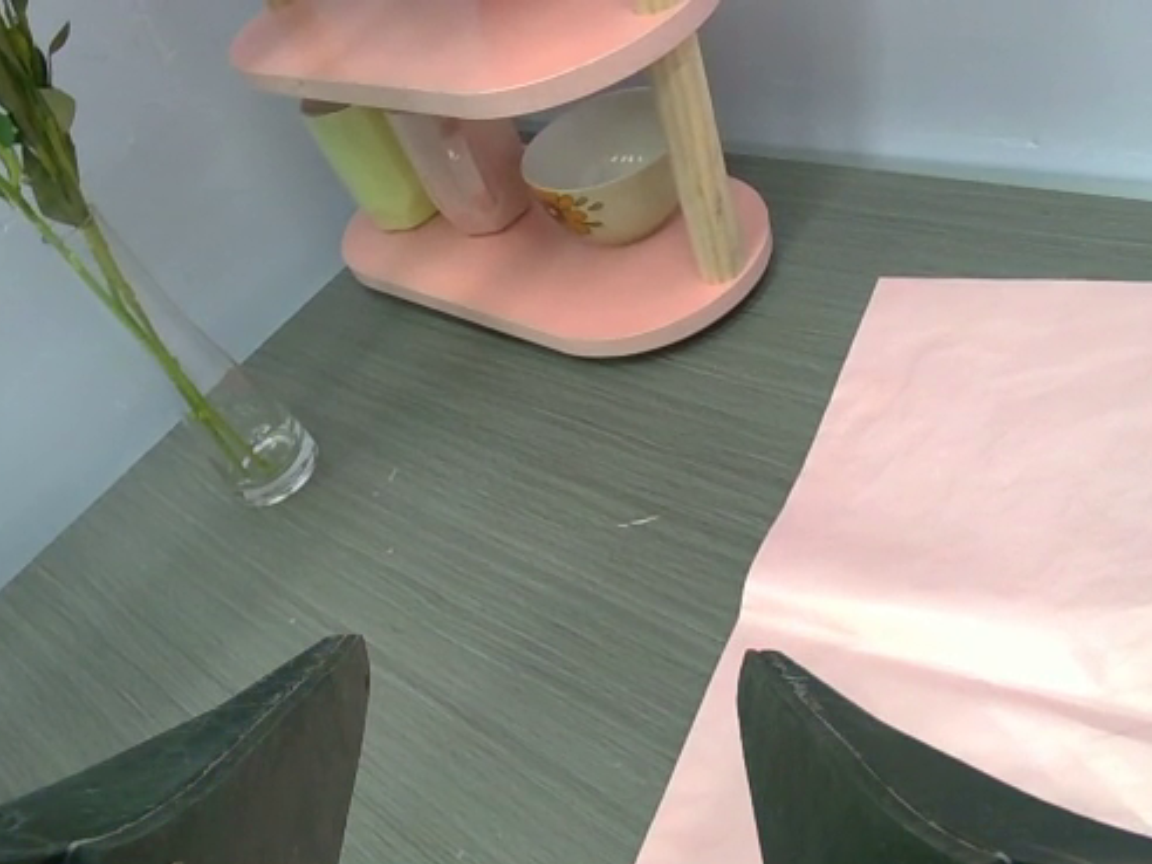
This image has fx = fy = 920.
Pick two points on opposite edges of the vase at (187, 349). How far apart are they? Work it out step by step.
Real size ≈ 20.6 cm
Opposite edges: (89, 219), (294, 492)
Size in pixels = sqrt((294 - 89)^2 + (492 - 219)^2) = 341 px
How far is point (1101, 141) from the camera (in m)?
0.56
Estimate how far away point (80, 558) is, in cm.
67.5
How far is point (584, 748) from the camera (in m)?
0.44
